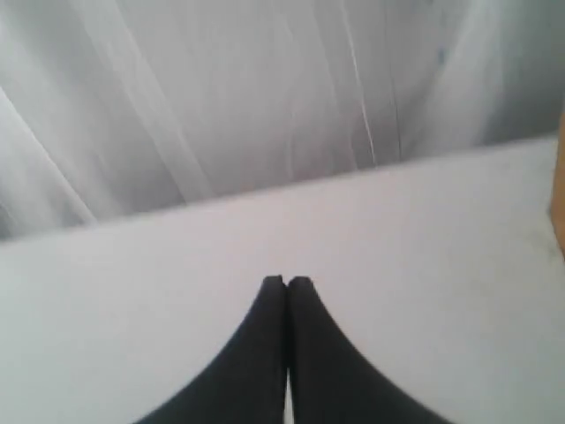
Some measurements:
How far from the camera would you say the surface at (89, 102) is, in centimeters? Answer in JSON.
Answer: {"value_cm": 69.5}
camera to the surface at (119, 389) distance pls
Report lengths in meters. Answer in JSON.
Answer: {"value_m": 0.471}
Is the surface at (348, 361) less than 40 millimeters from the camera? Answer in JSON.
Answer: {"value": false}
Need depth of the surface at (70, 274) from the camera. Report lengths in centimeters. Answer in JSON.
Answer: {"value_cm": 68.5}
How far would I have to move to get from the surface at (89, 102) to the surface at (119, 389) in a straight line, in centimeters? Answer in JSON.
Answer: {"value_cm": 43.8}
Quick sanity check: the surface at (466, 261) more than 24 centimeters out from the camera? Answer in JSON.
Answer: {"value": true}
